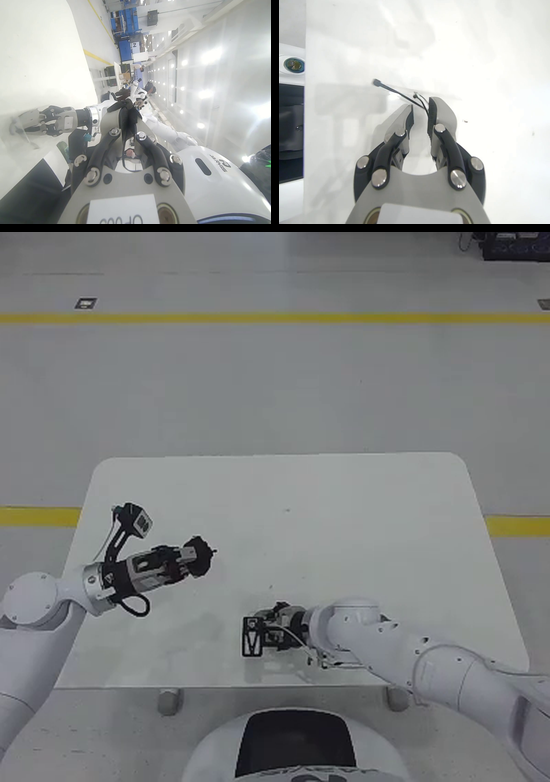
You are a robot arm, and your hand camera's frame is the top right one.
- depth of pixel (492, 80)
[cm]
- Around 19.4 cm.
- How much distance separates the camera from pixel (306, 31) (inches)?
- Depth: 4.2 in.
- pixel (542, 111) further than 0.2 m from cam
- yes
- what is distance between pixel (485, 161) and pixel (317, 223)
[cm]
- Looks like 24.5 cm.
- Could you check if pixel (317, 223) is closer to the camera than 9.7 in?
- yes
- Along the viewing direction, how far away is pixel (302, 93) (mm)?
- I'd estimate 407 mm.
